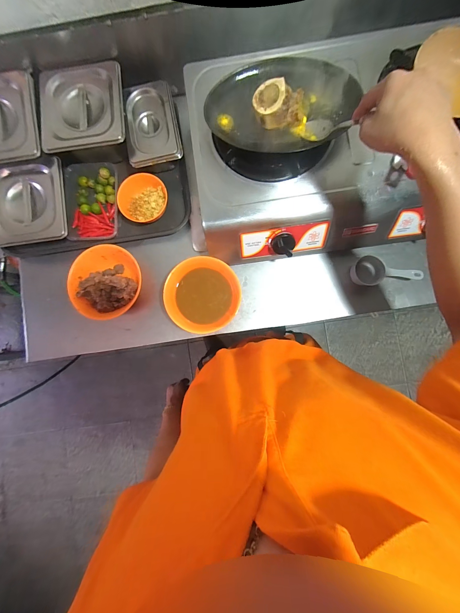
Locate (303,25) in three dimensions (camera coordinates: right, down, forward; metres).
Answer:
(0.167, -0.636, 0.537)

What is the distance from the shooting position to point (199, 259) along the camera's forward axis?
48.7cm

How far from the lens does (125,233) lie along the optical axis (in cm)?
62.6

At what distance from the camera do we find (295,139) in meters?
0.392

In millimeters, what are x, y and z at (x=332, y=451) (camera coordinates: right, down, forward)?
(81, 115, 189)

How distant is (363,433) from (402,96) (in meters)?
0.350

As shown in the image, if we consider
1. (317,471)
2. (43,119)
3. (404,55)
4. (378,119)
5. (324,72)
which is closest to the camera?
(317,471)

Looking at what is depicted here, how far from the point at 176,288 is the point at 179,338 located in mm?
124

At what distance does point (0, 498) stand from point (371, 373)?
8.153 ft

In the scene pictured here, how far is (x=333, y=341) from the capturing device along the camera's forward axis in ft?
4.594

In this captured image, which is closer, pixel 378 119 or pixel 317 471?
pixel 317 471

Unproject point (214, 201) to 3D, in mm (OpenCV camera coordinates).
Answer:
(-29, -190, 431)

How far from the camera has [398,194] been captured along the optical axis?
0.415 meters

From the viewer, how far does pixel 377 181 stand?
0.417m

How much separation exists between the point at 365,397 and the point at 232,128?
18.22 inches

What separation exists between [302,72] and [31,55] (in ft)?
1.796

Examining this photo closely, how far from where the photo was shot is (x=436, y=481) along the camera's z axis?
15.9cm

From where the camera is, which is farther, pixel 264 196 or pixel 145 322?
pixel 145 322

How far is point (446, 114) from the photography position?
252 mm

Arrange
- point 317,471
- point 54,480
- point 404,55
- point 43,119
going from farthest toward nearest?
point 54,480 → point 43,119 → point 404,55 → point 317,471

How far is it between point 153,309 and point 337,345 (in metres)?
1.192

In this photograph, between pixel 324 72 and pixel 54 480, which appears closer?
pixel 324 72

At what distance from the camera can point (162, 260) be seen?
0.558m
